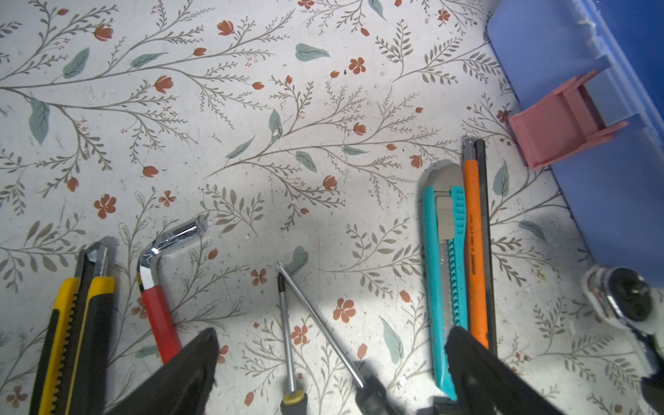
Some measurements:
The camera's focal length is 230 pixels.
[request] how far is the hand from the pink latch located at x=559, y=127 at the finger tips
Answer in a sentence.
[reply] The gap from the gripper tips to the pink latch located at x=559, y=127 is around 22.6 cm.
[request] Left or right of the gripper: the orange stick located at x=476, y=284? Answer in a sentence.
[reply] To center on the orange stick located at x=476, y=284, the arm must translate right.
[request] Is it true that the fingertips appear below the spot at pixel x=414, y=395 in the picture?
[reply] No.
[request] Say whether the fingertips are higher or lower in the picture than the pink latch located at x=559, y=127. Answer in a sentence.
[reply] In the picture, the fingertips appear lower than the pink latch located at x=559, y=127.
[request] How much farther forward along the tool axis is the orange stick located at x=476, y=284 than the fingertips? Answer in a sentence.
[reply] The fingertips would come level with the orange stick located at x=476, y=284 after a forward move of 6.7 cm.
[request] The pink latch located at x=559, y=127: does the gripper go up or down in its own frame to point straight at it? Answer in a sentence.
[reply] In the end effector's frame, pointing straight at the pink latch located at x=559, y=127 requires the gripper to move up.
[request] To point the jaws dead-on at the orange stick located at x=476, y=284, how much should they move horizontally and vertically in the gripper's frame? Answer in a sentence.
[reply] The sideways and vertical offset from the gripper's axis to the orange stick located at x=476, y=284 is 10.7 cm right and 3.6 cm down.
